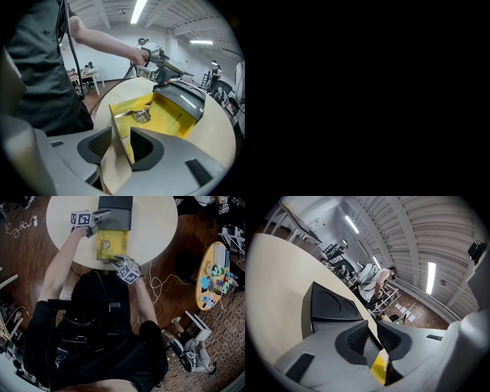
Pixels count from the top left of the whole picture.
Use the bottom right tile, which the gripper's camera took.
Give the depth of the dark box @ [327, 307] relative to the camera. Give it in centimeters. 11 cm
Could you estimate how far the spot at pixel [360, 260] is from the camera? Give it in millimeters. 4294 mm
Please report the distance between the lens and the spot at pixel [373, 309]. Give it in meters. 2.61 m
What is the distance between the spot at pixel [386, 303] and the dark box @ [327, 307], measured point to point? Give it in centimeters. 279 cm
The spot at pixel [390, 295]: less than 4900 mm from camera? Yes
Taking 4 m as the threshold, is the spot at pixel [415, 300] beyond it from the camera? No
